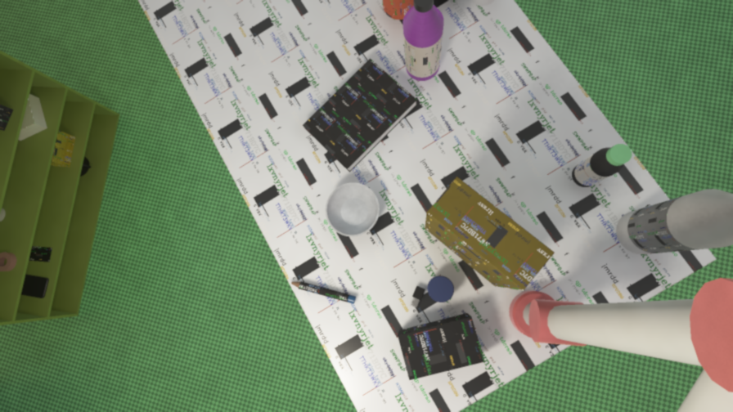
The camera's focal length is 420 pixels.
Query: What distance separates the bottle at 601,165 from the camera, in cm? Answer in JSON.
Result: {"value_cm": 63.8}
Query: The box at 440,346 — depth, in cm? Answer in JSON.
Result: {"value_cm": 66.6}
Query: Next: depth of pixel 231,189 minus depth of pixel 551,307. Measure in cm. Answer in JSON.
Result: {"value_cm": 107.4}
Query: How much depth separates the book at 360,114 from pixel 726,146, in cm? Answer in JSON.
Result: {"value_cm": 64.8}
